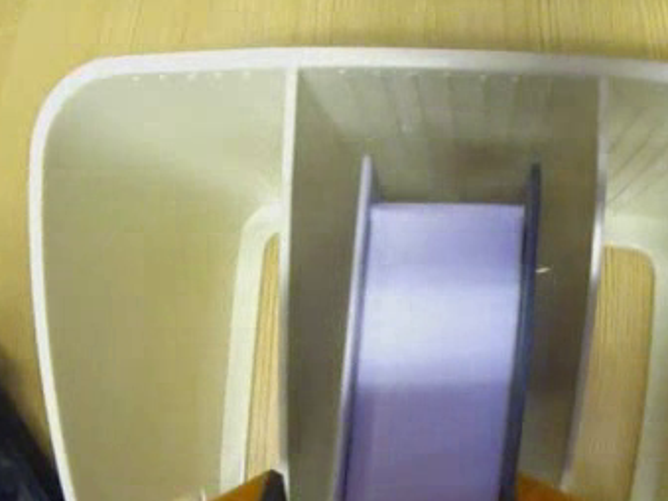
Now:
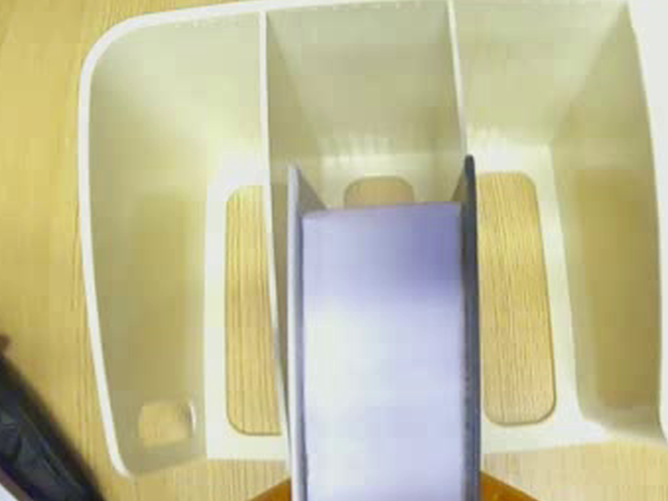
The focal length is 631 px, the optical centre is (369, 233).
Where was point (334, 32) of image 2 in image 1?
[405, 95]
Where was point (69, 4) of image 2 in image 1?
out of view
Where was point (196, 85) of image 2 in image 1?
[209, 133]
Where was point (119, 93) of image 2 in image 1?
[96, 150]
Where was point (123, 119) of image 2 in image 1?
[106, 180]
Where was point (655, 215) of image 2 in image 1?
out of view
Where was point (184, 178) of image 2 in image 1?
[208, 224]
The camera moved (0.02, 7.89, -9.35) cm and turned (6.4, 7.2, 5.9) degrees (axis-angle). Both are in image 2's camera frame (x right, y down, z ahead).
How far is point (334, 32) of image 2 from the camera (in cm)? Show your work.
Match in image 1: (405, 95)
Lens distortion: too large to triangulate
Depth by eye ≈ 27.3 cm
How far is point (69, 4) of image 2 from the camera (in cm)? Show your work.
Match in image 1: out of view, so can't triangulate
Depth by eye ≈ 49.3 cm
